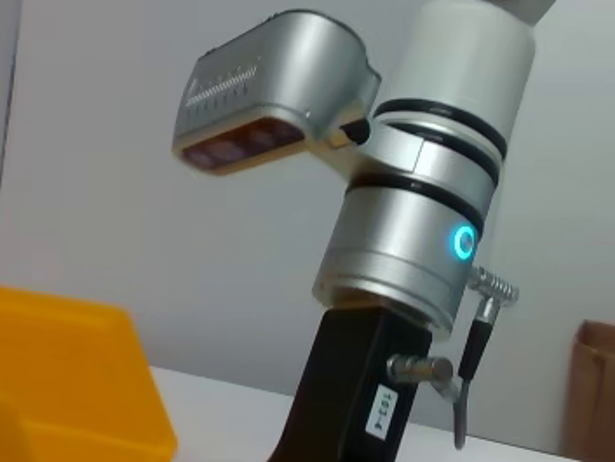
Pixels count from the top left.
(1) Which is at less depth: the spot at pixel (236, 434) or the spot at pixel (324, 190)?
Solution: spot at pixel (236, 434)
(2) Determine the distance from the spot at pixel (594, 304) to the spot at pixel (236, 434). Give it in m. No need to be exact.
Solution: 2.3
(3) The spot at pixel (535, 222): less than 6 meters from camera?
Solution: yes
